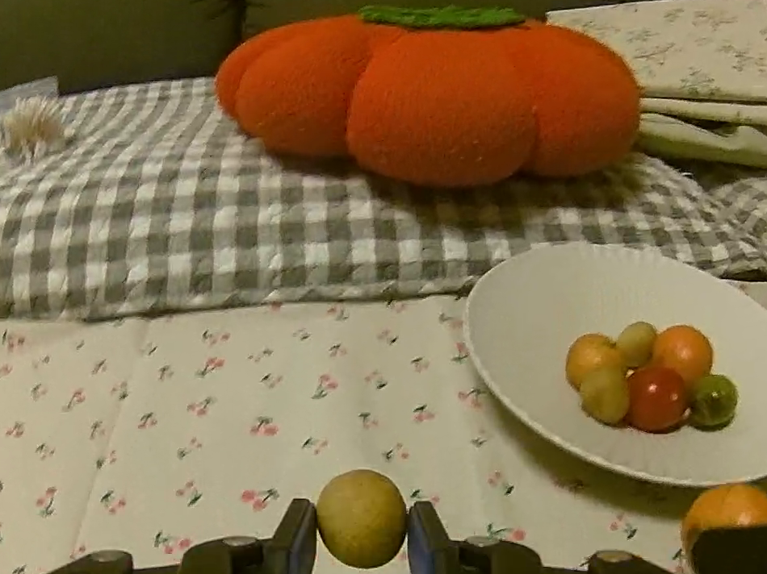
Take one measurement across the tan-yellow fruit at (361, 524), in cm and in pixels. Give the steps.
Physical span ~ 2.6 cm
Opposite edges: (361, 469), (361, 569)
Apparent span = 569 - 469 = 100 px
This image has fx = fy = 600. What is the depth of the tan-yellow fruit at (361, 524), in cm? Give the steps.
Depth = focal length * physical span / apparent span = 600 * 2.6 / 100 = 15.6 cm
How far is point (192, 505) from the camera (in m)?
0.27
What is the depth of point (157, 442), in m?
0.30
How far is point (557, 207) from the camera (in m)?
0.42
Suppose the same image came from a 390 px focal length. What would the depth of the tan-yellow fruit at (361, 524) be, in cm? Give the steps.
Depth = focal length * physical span / apparent span = 390 * 2.6 / 100 = 10.1 cm
